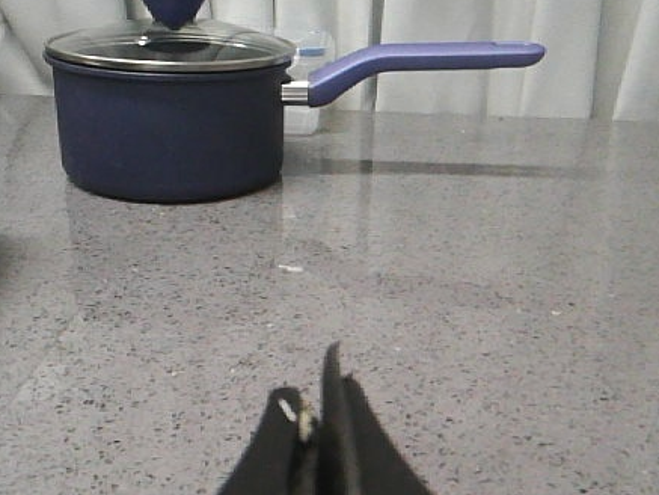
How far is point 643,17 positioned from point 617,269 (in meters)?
0.395

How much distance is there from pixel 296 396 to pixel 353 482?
2.8 centimetres

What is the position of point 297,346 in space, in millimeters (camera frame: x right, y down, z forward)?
(-14, 43, 319)

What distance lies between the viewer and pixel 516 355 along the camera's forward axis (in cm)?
31.5

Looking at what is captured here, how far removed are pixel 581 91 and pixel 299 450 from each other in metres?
0.706

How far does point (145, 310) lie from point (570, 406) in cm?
19.2

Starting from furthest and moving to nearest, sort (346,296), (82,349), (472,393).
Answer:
(346,296) → (82,349) → (472,393)

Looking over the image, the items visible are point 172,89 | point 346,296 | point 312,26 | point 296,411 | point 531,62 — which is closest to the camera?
point 296,411

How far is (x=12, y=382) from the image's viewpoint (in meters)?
0.290

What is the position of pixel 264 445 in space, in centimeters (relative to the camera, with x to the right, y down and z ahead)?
(-0.8, 2.5, 9.3)

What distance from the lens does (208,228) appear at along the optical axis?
1.469 feet

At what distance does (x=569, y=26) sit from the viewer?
2.315ft

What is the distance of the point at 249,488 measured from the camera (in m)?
0.084

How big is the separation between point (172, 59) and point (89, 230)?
0.115m

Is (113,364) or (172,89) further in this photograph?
(172,89)

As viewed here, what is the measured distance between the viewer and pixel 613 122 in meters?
0.719

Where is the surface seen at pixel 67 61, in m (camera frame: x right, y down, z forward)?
(-0.164, -0.116, 0.459)

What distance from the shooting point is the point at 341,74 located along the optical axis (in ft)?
1.658

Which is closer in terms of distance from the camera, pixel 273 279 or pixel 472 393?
pixel 472 393

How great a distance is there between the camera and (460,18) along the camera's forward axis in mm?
722

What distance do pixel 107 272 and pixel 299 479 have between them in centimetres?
32.1

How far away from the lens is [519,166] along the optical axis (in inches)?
22.81

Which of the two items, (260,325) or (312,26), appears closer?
(260,325)
